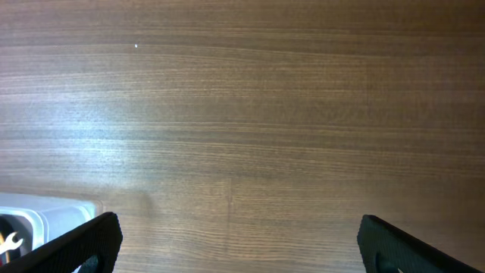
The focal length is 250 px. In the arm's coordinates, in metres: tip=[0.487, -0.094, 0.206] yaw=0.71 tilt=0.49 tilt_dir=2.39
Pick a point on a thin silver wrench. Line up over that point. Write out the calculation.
Thin silver wrench: at (12, 246)
Where the gripper would land: (250, 174)
Error right in the picture ≈ -0.304 m
Error up in the picture ≈ -0.095 m
Picture right, in the arm's axes = (cos(yaw), sin(yaw)) = (cos(0.71), sin(0.71)) = (0.758, 0.652)
Picture up, in the arm's axes = (-sin(yaw), cos(yaw)) = (-0.652, 0.758)
Move = error right × picture right + error up × picture up = -0.304 × (0.758, 0.652) + (-0.095) × (-0.652, 0.758) = (-0.168, -0.270) m
Goal = tip + move = (0.487, -0.094) + (-0.168, -0.270) = (0.319, -0.364) m
Distance to move = √((-0.168)² + (-0.270)²) = 0.318 m
Lined up to begin with (within 0.02 m)? 0.318 ≥ 0.02, so no
